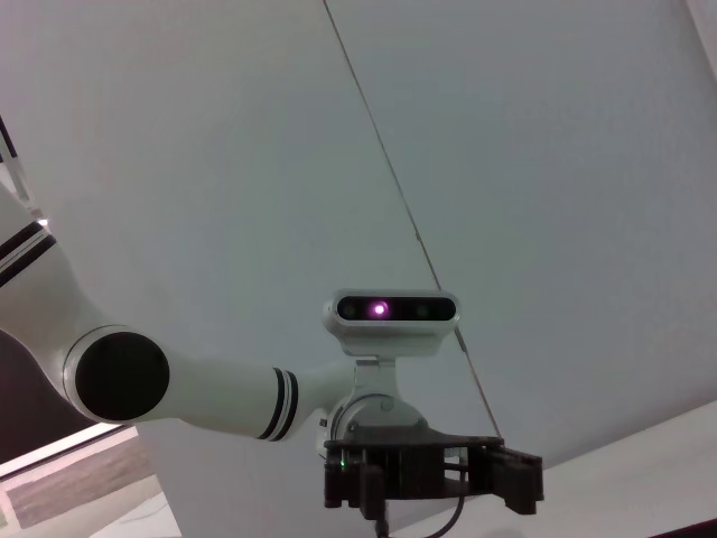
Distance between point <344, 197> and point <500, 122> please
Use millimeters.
198 mm

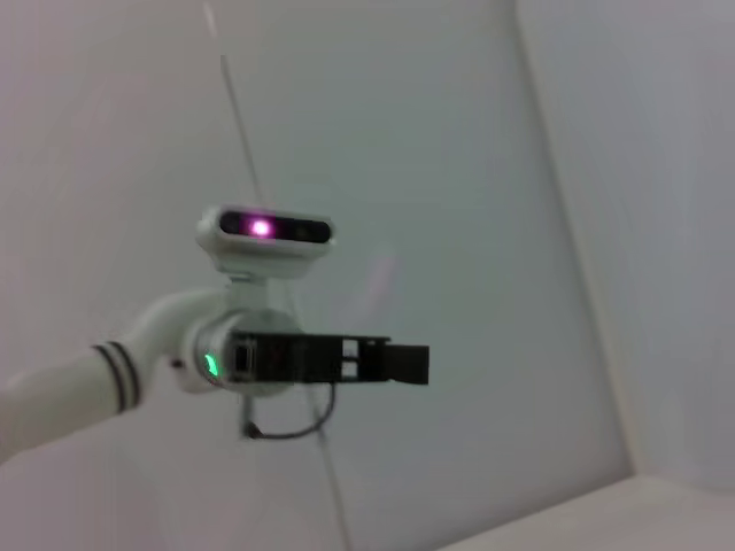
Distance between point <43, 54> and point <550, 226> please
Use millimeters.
616 mm

